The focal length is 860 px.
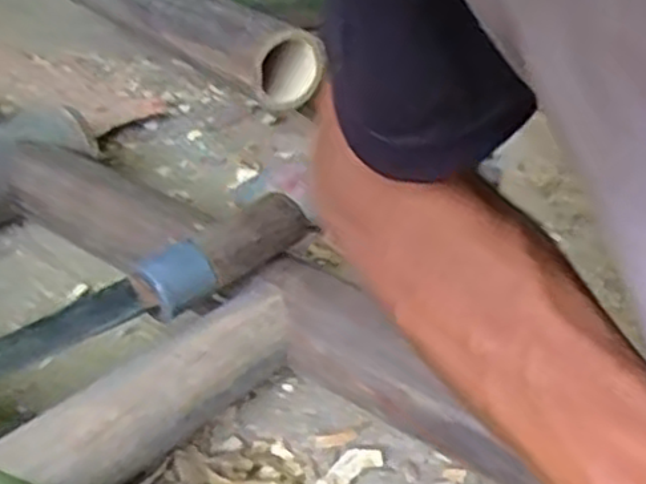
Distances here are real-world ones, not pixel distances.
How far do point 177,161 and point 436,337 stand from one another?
56.5 centimetres

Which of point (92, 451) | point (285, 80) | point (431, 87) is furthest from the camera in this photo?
point (285, 80)

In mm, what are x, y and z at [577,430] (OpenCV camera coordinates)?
(74, 54, 249)

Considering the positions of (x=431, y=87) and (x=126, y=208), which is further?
(x=126, y=208)

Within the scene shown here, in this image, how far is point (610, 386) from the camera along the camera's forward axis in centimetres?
25.0

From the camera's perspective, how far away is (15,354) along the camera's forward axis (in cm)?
46.8

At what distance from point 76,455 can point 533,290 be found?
25.8cm

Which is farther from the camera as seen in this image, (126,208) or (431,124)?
(126,208)

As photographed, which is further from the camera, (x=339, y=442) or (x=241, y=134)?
(x=241, y=134)

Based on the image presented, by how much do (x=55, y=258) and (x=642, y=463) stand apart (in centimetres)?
54.9

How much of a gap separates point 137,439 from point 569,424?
263mm

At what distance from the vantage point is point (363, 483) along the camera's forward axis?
49.0cm

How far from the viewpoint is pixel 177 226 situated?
589mm

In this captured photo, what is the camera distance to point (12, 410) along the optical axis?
0.536m

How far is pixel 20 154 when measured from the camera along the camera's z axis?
0.681m

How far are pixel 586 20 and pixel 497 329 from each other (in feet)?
0.445

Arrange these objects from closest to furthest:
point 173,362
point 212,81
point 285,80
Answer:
point 173,362
point 285,80
point 212,81

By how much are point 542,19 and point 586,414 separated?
5.21 inches

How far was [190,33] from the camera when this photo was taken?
0.770 metres

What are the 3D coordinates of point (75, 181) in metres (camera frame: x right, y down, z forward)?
(-0.184, -0.045, 0.647)

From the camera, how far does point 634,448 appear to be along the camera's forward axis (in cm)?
23.5

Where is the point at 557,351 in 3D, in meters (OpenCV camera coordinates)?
(0.072, 0.034, 0.262)

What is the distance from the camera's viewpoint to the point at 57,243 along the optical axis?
2.363ft
